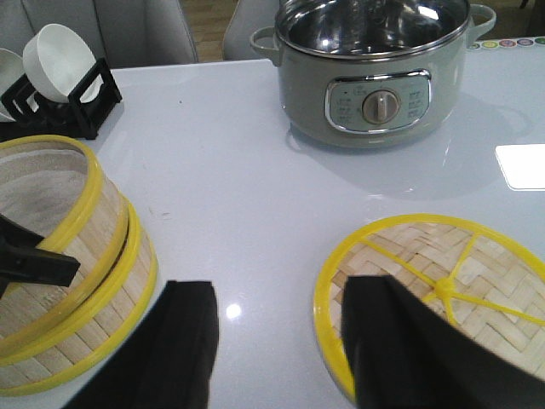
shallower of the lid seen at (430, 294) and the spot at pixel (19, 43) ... The lid seen at (430, 294)
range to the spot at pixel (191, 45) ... 834 millimeters
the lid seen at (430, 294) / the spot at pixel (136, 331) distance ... 325 millimeters
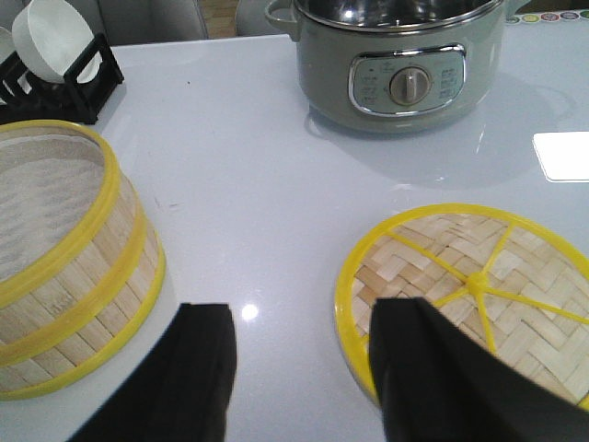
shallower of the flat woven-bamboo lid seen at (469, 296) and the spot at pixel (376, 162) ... The flat woven-bamboo lid seen at (469, 296)
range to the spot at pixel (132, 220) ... 391 millimeters
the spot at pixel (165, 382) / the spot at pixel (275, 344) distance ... 320 millimeters
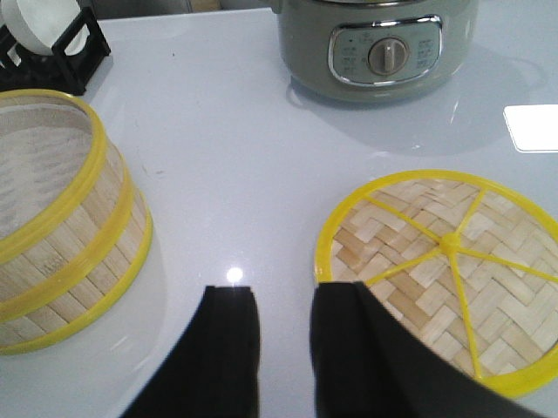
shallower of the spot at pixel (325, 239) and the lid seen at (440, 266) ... The lid seen at (440, 266)
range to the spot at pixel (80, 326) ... 385 millimeters
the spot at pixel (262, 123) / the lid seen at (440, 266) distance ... 296 millimeters
